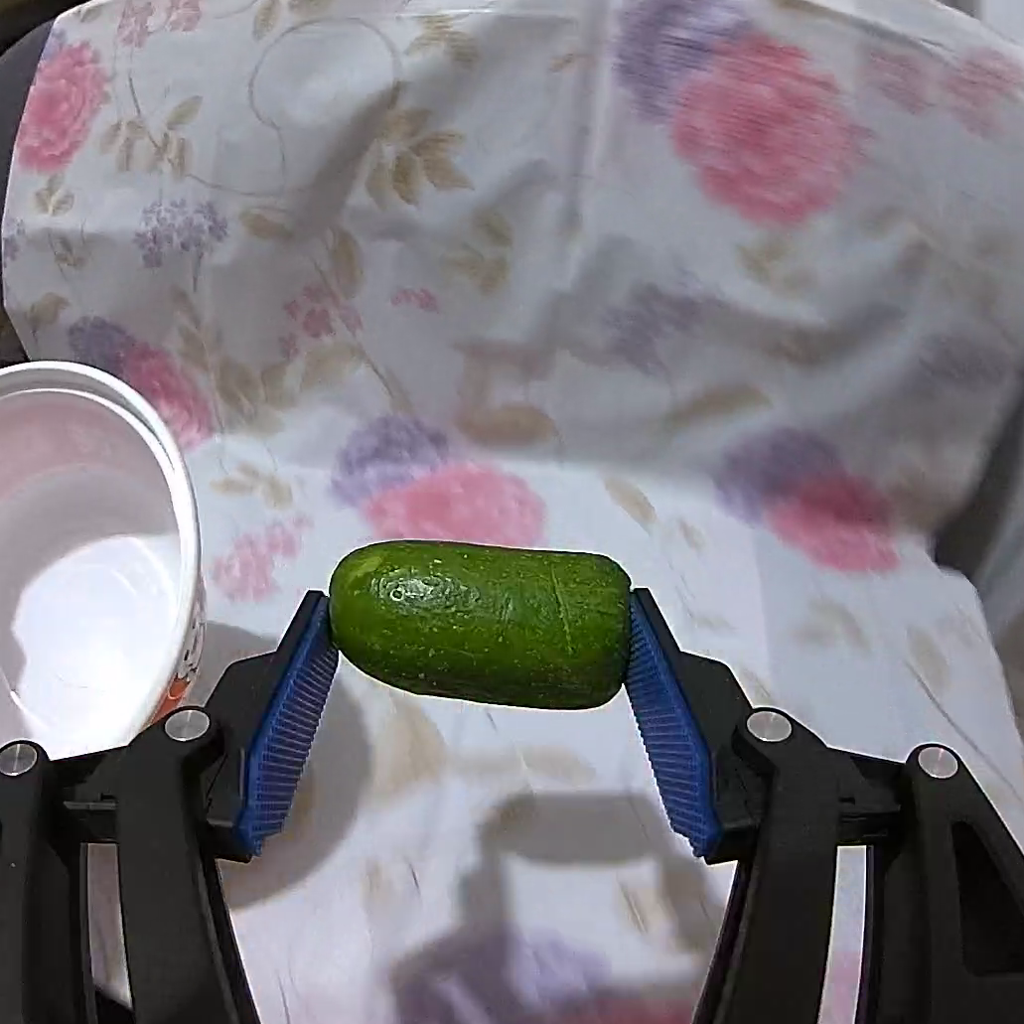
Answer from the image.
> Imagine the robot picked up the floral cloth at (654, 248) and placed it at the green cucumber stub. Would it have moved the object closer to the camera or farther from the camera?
closer
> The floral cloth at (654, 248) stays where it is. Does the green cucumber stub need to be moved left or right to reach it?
right
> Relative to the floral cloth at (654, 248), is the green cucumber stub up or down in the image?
down
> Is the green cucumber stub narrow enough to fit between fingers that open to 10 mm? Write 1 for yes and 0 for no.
0
